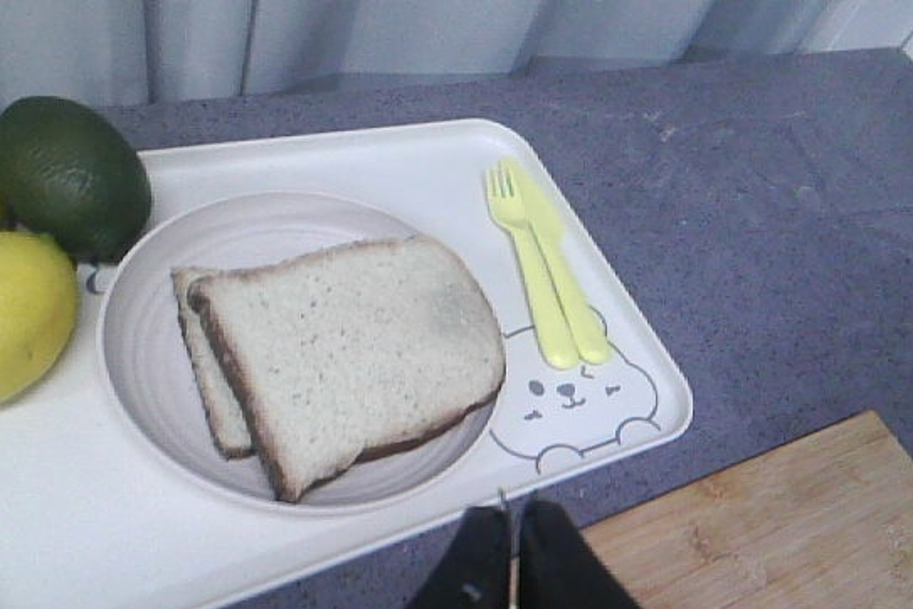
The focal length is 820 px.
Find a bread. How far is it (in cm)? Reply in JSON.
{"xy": [355, 349], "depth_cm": 38.4}
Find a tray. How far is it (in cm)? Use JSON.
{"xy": [101, 547], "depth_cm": 34.7}
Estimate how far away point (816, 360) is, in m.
0.55
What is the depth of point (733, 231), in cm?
60.5
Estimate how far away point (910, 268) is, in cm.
64.7
